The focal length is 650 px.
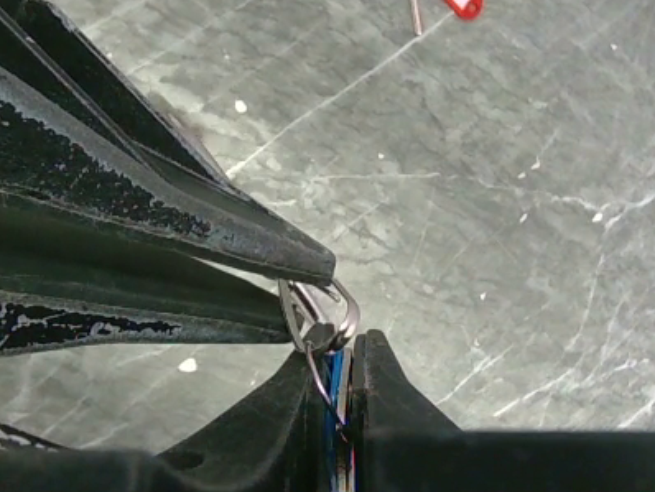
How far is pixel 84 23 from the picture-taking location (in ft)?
1.159

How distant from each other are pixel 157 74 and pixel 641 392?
477 mm

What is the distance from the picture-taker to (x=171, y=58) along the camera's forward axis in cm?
37.3

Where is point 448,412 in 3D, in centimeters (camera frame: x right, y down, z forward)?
(9.1, 12.5, 48.0)

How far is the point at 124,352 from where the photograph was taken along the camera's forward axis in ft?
1.264

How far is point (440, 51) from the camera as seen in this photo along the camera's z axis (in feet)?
1.425

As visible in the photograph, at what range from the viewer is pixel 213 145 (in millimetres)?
388

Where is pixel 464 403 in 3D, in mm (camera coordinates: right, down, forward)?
(105, 120, 484)

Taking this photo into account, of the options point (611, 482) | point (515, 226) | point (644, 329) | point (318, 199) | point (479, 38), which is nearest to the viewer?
point (611, 482)

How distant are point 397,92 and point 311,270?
1.064ft

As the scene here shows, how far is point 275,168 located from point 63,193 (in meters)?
0.317

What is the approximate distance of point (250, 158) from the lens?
0.397 metres

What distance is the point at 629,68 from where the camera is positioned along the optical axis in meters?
0.499

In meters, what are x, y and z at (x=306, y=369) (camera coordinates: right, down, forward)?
(-0.003, 0.022, 0.113)

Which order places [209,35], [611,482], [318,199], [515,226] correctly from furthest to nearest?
[515,226] → [318,199] → [209,35] → [611,482]

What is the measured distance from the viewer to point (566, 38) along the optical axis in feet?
1.549

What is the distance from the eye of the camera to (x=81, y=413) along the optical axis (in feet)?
1.250

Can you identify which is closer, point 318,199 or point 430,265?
point 318,199

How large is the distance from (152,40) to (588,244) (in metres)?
0.356

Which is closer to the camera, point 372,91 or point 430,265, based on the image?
point 372,91

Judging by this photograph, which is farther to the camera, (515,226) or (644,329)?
(644,329)

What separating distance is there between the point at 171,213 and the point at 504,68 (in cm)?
40.3
